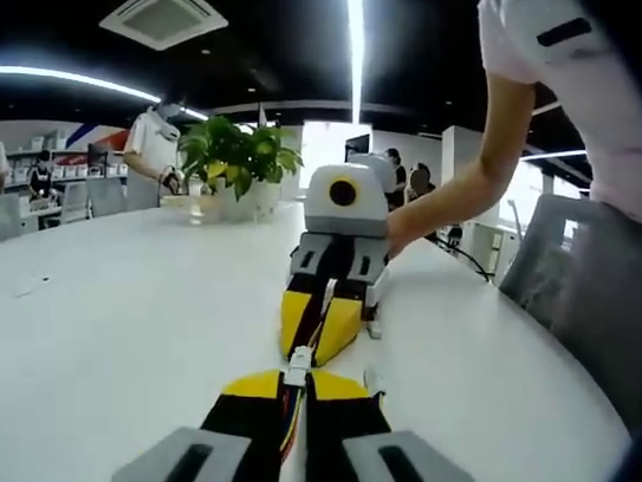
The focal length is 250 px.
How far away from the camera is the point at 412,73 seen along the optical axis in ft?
9.97

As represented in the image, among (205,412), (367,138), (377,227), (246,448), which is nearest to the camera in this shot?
(246,448)

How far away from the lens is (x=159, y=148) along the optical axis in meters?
1.17

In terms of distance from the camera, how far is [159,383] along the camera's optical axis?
0.328ft

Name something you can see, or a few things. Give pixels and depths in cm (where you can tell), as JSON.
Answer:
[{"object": "white table", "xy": [89, 317]}, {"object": "potted plant", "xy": [233, 158], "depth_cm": 61.4}, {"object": "small white JST connector", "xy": [297, 365], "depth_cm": 12.1}]

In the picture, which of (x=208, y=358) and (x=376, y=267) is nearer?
(x=208, y=358)

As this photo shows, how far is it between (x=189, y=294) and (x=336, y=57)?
12.857 ft

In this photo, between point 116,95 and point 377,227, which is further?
point 116,95

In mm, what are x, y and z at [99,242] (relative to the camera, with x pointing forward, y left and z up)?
(367, 455, 5)

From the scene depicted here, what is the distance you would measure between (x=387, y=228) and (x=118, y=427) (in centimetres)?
25.0

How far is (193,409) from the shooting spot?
0.09 m

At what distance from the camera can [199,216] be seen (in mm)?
653

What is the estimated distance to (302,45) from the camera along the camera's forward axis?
2.67 m

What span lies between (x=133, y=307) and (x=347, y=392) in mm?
198

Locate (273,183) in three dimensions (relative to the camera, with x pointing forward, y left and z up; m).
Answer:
(0.703, 0.135, 0.167)

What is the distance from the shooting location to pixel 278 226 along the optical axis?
666 mm

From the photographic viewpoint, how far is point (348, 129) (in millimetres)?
5426

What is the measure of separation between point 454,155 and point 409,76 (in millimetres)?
1937
